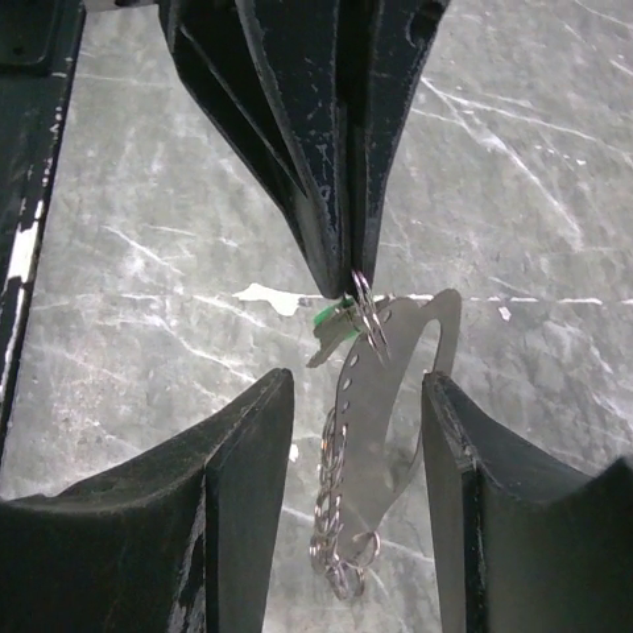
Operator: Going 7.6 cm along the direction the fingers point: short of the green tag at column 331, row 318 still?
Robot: No
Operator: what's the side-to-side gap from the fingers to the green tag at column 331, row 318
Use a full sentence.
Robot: The off-center distance of the green tag at column 331, row 318 from the gripper centerline is 0.9 cm left.
